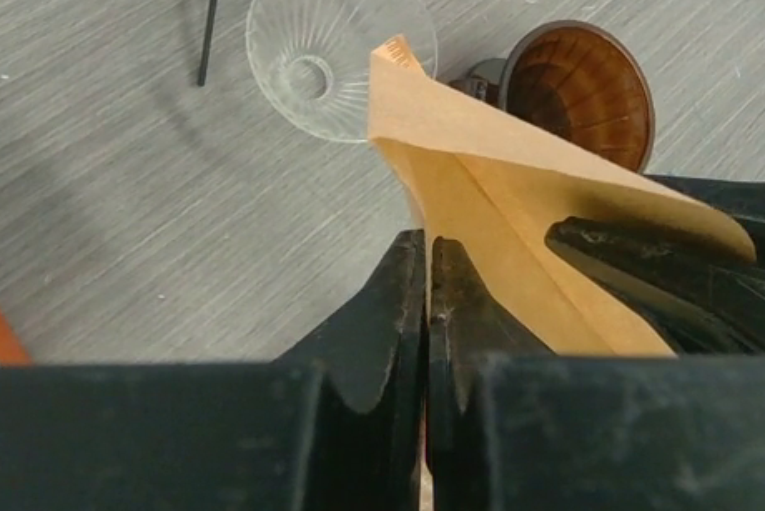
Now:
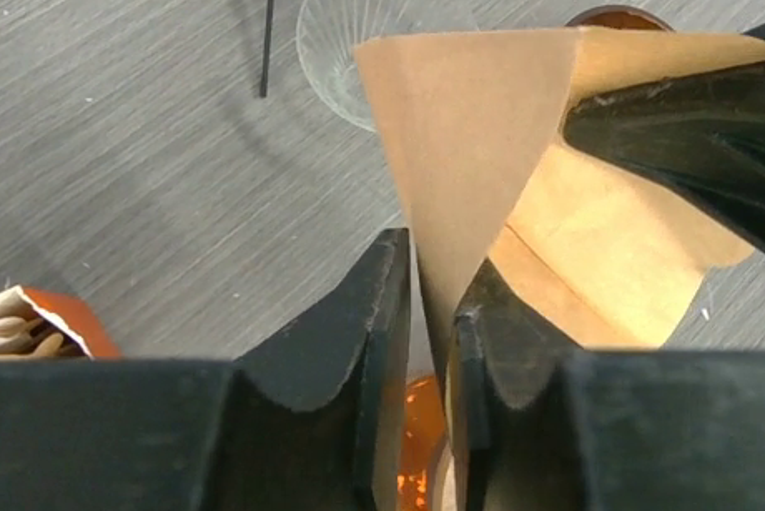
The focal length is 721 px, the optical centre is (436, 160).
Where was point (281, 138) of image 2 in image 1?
[218, 131]
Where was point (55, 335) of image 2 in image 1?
out of view
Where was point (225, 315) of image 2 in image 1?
[148, 317]
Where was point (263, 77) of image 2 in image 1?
[202, 64]
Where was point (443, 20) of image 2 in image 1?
[398, 21]
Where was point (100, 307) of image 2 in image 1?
[9, 305]
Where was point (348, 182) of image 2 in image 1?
[286, 180]
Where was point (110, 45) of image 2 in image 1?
[32, 18]
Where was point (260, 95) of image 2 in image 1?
[197, 83]
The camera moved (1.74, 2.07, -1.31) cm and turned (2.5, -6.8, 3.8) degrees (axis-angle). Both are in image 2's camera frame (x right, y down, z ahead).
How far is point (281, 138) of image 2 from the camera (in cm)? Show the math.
Match in image 1: (218, 131)
Lens distortion: small
With the camera's turn undone = (218, 131) rotated by (-2.5, 6.8, -3.8) degrees = (308, 174)
Disparity in y = 174 - 138 = 36 px
Pixels from centre = 174 - 160 = 14 px
Depth = (focal length · move down - pixels from centre · move ahead) / disparity = (721 · 2.07 - 14 · (-1.31)) / 36 = (1492.47 - (-18.34)) / 36 = 1510.81 / 36 = 42.0 cm
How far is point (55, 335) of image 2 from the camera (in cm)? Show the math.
Match in image 1: out of view, so can't triangulate
Depth by eye ≈ 26.0 cm
